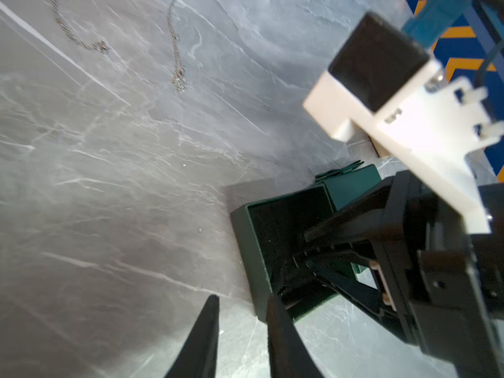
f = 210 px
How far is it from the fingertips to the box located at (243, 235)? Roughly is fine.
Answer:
7 cm
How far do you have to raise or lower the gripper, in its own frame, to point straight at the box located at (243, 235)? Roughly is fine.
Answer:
2 cm down
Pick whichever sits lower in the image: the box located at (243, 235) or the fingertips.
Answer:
the fingertips
